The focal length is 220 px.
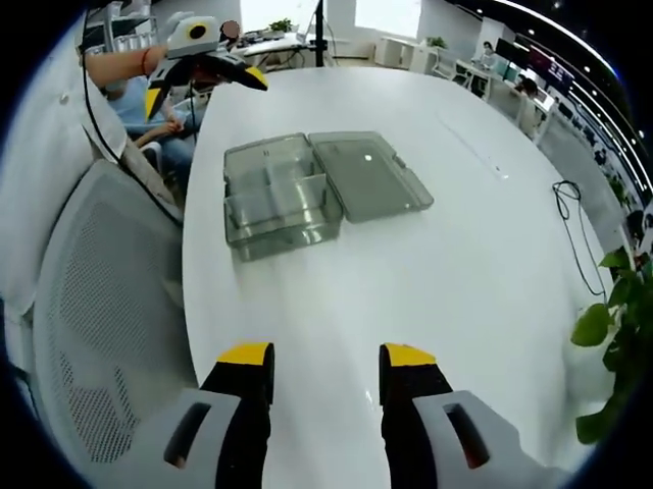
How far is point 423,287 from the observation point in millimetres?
215

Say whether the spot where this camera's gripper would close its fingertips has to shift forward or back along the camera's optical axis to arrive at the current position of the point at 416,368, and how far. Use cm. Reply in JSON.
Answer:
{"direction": "back", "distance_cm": 5.2}

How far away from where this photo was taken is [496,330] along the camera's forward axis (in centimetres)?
18.7

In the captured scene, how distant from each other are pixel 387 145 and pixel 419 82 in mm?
690

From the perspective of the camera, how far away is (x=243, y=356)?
0.273 feet

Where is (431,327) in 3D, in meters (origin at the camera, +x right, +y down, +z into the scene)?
(0.107, 0.080, 0.193)

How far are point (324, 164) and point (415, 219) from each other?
0.14m

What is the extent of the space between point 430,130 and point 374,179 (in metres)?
0.27

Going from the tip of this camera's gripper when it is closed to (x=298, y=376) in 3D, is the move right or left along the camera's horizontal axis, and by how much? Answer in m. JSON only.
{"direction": "left", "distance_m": 0.030}

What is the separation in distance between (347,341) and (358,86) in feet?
2.19

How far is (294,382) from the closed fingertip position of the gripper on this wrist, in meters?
0.08

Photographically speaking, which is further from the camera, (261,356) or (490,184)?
(490,184)

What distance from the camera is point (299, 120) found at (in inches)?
14.78

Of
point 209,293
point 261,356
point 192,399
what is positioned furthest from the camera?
point 209,293

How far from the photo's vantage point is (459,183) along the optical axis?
0.30 metres

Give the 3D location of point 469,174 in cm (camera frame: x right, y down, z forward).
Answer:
(26.4, -13.9, 31.9)

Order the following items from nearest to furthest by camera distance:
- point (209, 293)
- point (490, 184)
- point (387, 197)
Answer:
1. point (209, 293)
2. point (387, 197)
3. point (490, 184)

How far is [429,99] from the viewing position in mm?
510

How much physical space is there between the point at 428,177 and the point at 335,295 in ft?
0.79

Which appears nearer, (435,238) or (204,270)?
(204,270)

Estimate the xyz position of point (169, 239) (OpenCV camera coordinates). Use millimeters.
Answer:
(-202, -12, 225)

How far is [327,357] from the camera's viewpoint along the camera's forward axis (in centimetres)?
18.0

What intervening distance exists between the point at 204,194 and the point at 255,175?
0.307 feet

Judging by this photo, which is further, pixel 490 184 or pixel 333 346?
pixel 490 184

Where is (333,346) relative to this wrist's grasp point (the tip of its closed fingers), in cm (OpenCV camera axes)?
(0.1, 2.8, 5.9)

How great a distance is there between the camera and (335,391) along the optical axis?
6.46 inches

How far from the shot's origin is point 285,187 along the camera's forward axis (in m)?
0.22
